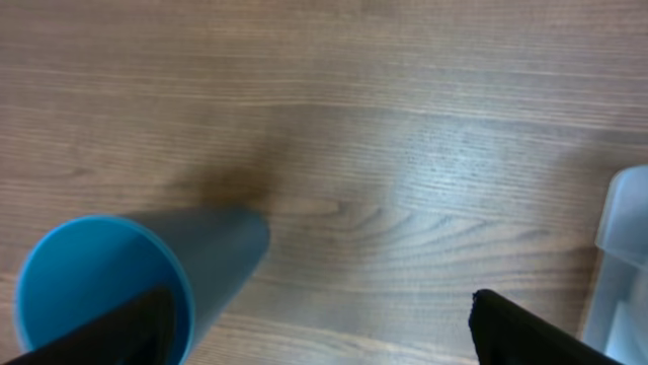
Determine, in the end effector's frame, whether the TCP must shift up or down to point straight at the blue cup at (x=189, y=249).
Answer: Down
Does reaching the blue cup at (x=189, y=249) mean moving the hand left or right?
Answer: Left
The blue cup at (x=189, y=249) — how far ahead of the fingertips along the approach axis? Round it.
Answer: 0.06 meters
